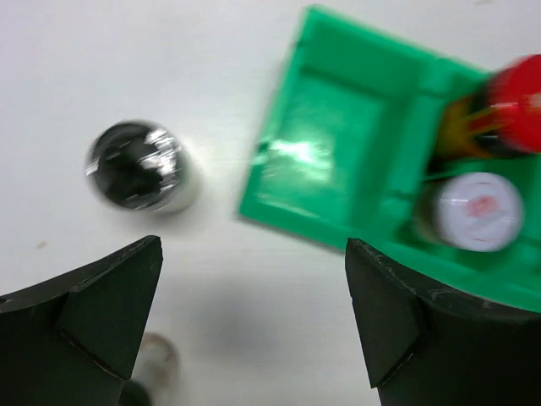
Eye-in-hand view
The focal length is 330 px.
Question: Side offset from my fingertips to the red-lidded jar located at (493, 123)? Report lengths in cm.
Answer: 15.8cm to the right.

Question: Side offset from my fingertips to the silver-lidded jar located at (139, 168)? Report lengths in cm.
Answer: 7.8cm to the left.

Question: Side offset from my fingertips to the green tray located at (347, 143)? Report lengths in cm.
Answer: 9.0cm to the right.

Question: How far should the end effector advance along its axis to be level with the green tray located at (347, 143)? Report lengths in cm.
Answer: 18.6cm.

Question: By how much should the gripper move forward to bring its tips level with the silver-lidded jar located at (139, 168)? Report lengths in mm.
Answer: 76mm.

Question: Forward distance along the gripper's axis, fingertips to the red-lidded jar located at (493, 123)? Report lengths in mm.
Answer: 102mm.

